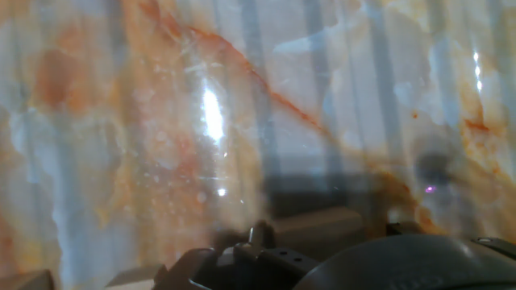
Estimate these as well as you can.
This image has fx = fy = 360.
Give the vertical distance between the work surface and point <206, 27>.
Roughly 0.0 cm
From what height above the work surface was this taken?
Roughly 25.5 cm
